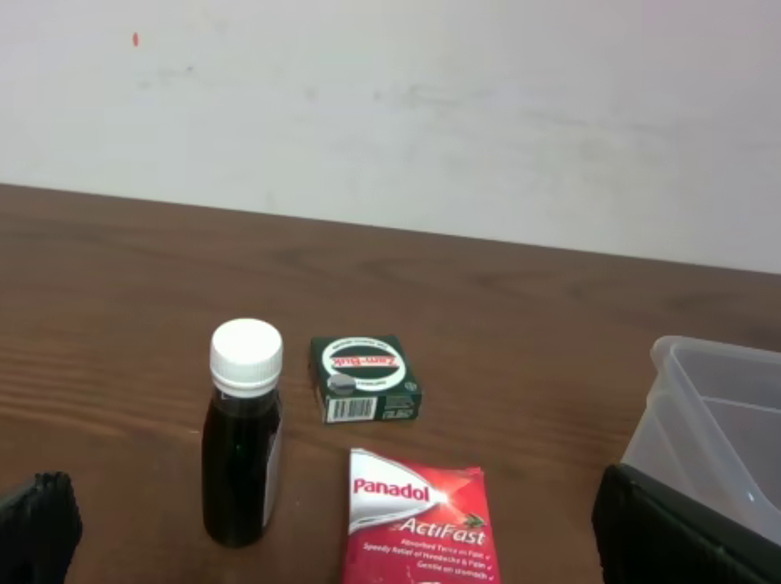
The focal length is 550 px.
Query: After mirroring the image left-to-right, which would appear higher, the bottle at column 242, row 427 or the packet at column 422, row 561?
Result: The bottle
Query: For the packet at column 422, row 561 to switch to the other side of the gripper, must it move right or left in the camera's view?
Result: Left
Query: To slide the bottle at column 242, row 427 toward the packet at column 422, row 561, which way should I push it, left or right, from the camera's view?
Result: Right
